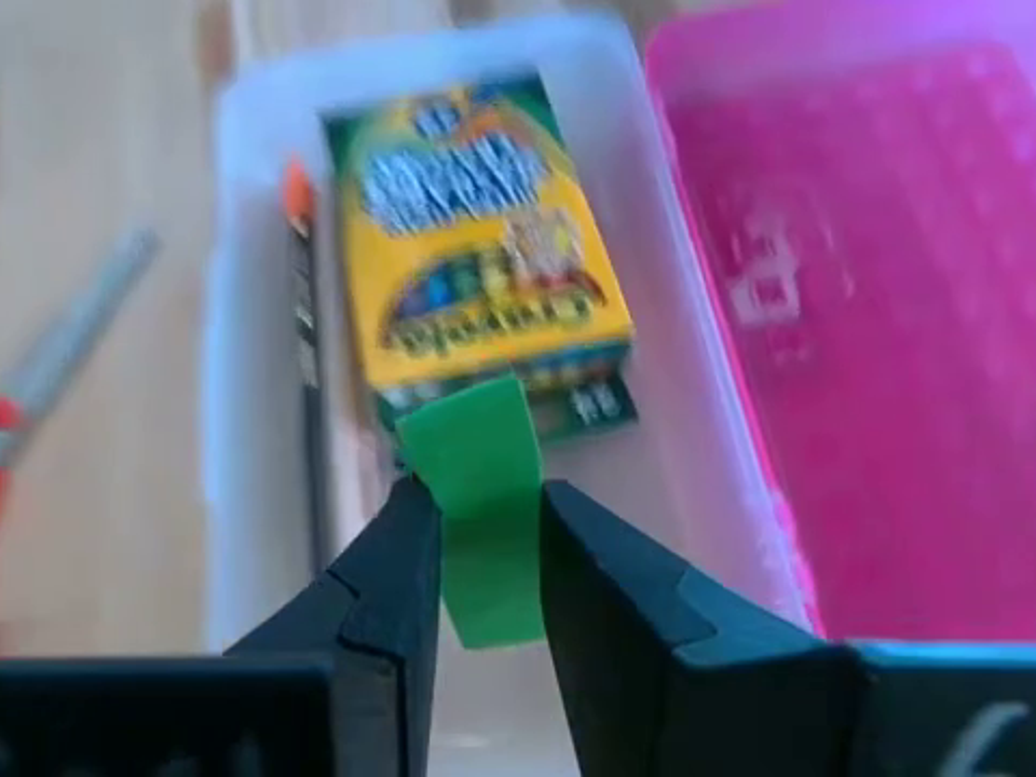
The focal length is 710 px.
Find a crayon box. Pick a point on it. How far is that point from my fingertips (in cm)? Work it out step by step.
Where the fingertips would meet: at (493, 512), depth ~ 10.9 cm
Crayon box: at (486, 298), depth ~ 18.9 cm
Forward = object depth - fingertip depth = 18.9 - 10.9 = 8.0 cm
Right of the fingertips ~ 0.6 cm
Down from the fingertips ~ -4.3 cm
Total distance = sqrt(forward**2 + right**2 + down**2) = sqrt(8.0**2 + 0.6**2 + (-4.3)**2) = 9.1 cm
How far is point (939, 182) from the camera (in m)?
0.220
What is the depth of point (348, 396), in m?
0.214
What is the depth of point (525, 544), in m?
0.104
